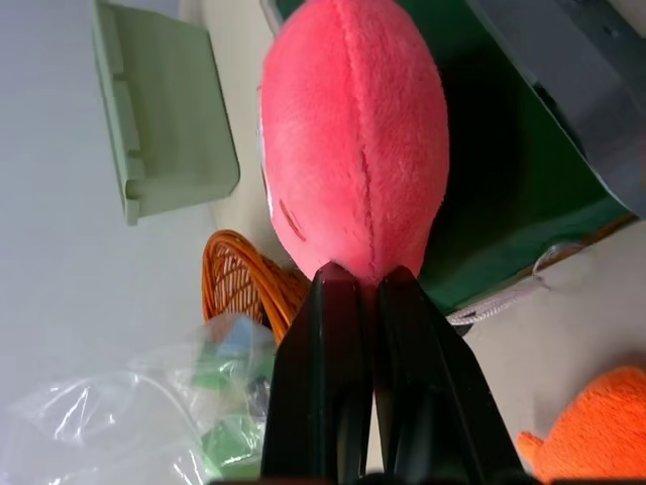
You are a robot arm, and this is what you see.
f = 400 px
Query: Say the depth of the plush located at (354, 153).
Result: The camera is 7.6 cm from the plush located at (354, 153).
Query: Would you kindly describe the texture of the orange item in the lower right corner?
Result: It has a soft, fuzzy, fabric-like texture.
Query: Which is further into the scene, the spot at pixel (636, 359) or the spot at pixel (553, 133)?
Result: That would be the spot at pixel (636, 359).
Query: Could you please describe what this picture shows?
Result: A gripper with dark fingers holds a pinkish-red plush object, with a green bin, a wicker basket, a clear plastic bag and a fuzzy orange item around it.
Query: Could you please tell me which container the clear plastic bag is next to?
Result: The brown wicker basket
Query: In this picture, how far from the camera is the spot at pixel (550, 442)?
Result: 15.4 cm.
Query: If you measured straight from the plush located at (354, 153) to the spot at pixel (553, 133) with a ruler, what would you get?
Result: Somewhere around 5.3 cm.
